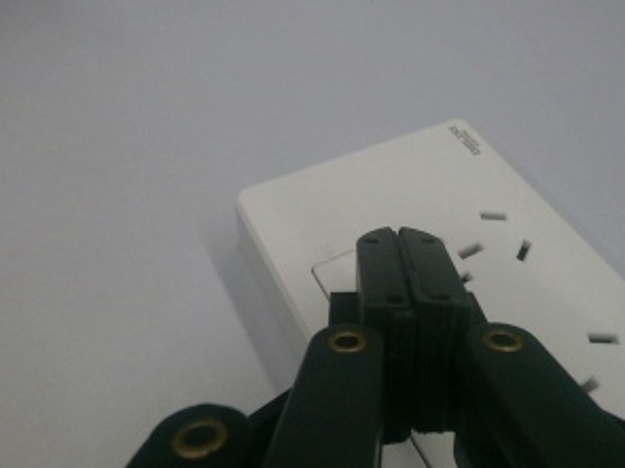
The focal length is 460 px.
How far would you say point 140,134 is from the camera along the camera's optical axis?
18.7 cm

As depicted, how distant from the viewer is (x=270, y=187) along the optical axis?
13.9cm

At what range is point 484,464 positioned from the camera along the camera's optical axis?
64mm

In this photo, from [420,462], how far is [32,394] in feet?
0.34

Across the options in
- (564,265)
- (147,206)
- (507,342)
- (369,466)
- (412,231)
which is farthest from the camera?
(147,206)

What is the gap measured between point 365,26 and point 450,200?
5.65 inches

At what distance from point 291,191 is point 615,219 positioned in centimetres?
12.7

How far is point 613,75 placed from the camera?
226 millimetres

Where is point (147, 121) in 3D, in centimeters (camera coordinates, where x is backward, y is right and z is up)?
(-19.1, -6.6, 4.6)

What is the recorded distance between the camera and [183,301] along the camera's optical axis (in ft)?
0.47

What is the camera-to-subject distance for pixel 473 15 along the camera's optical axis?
9.99 inches

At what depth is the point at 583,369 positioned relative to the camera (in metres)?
0.11

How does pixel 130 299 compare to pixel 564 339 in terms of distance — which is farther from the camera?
pixel 130 299

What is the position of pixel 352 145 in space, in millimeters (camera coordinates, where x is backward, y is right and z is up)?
(-188, 17, 36)

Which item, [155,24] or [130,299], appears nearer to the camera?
[130,299]

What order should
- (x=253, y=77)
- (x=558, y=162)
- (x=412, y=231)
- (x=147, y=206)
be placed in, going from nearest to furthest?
(x=412, y=231), (x=147, y=206), (x=558, y=162), (x=253, y=77)

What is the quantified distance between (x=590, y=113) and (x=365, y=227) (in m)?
0.15

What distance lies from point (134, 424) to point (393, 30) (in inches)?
8.49

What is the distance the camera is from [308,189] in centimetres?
14.0

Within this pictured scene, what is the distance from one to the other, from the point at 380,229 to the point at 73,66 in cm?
16.6

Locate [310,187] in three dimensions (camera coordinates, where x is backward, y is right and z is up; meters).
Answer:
(-0.140, 0.000, 0.014)

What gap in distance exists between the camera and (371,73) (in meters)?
0.22

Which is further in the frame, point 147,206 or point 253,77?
point 253,77
